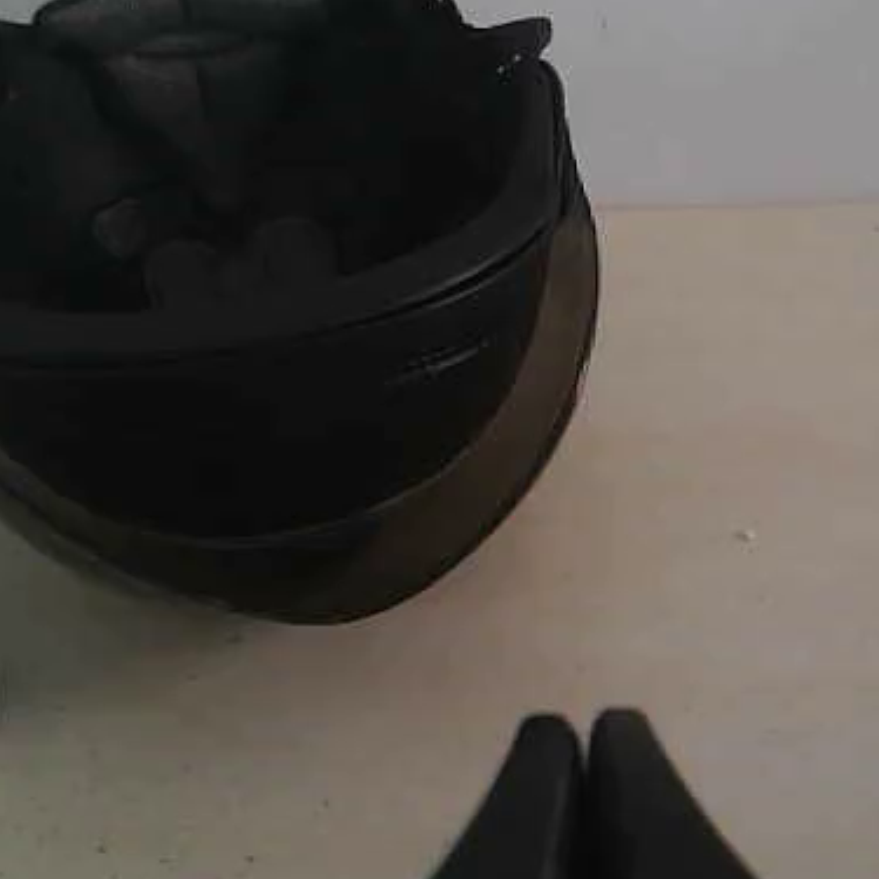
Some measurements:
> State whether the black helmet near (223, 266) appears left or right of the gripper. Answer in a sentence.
To reach the black helmet near (223, 266), the hand has to go left.
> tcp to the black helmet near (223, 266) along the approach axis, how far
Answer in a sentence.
Along where the gripper points, the separation between its tips and the black helmet near (223, 266) is 38.9 cm.
